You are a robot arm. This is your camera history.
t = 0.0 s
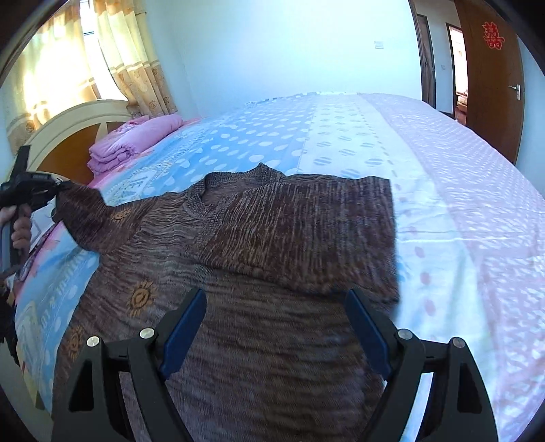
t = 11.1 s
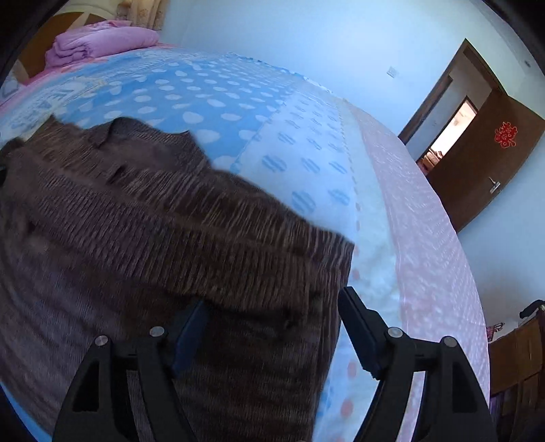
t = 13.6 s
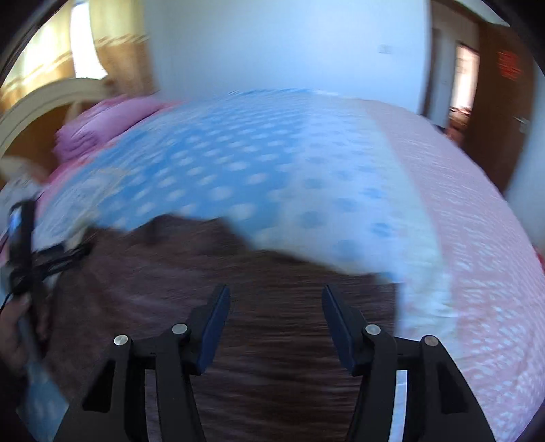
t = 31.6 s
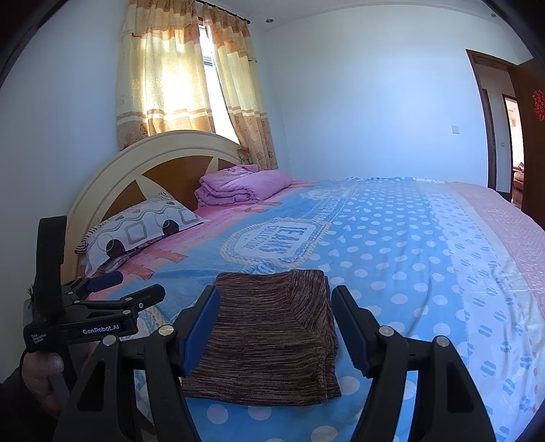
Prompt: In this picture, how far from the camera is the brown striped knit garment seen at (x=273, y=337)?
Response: 262mm

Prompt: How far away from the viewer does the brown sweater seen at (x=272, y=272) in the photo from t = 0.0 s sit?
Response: 184mm

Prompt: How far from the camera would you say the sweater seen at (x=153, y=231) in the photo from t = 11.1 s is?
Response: 120mm

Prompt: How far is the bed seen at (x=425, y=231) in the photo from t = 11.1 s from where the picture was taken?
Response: 322mm

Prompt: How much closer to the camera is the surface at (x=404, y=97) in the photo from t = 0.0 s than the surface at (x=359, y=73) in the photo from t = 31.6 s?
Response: 897mm

